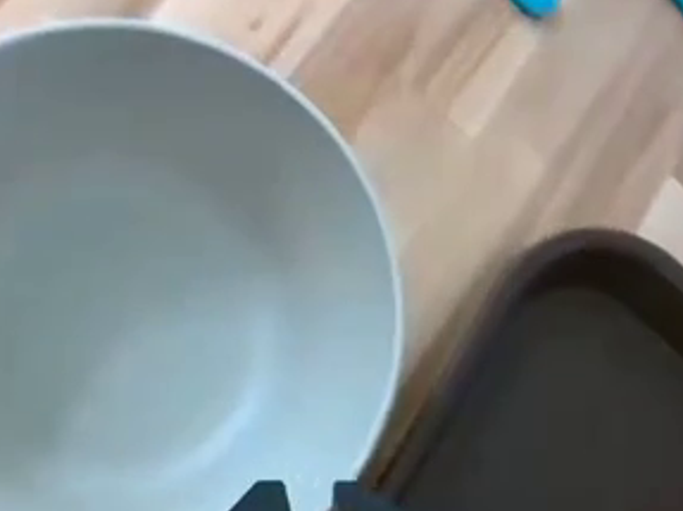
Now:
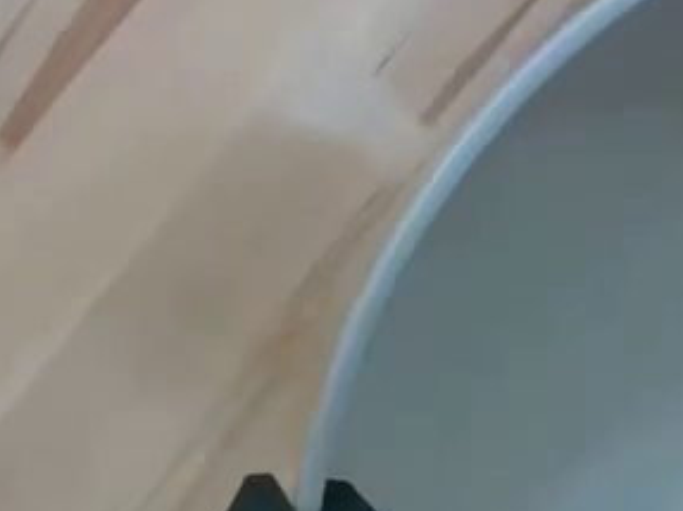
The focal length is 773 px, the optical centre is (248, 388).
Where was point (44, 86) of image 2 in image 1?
out of view
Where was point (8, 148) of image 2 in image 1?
out of view
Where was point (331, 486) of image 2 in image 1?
on the gripper
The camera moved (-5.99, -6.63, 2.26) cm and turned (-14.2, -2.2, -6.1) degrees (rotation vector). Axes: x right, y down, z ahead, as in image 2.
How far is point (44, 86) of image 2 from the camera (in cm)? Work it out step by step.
Match in image 1: out of view, so can't triangulate
Depth ≈ 21.3 cm
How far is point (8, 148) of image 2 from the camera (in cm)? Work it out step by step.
Match in image 1: out of view, so can't triangulate
Depth ≈ 21.5 cm
